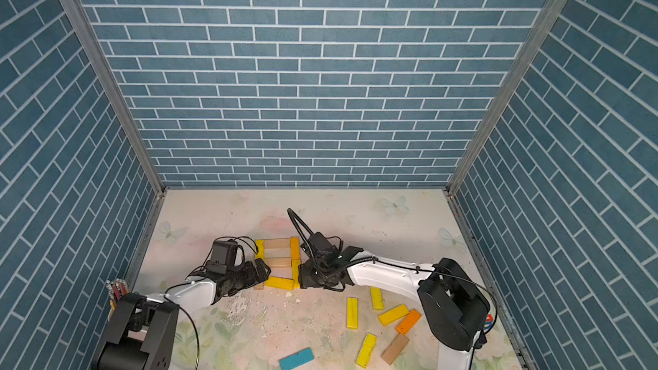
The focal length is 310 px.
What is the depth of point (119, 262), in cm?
99.9
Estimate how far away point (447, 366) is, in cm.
59.4
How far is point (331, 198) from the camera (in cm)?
121.1
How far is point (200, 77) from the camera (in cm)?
92.0
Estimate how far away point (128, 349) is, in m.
0.454
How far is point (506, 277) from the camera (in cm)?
97.7
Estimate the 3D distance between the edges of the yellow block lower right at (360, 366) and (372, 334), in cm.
9.0
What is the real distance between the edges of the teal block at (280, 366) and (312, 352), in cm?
9.2
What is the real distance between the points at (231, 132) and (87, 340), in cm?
75.8
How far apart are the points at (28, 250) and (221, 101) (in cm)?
64.1
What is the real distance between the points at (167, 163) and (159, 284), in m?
0.467
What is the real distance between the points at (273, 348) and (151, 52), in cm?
89.6
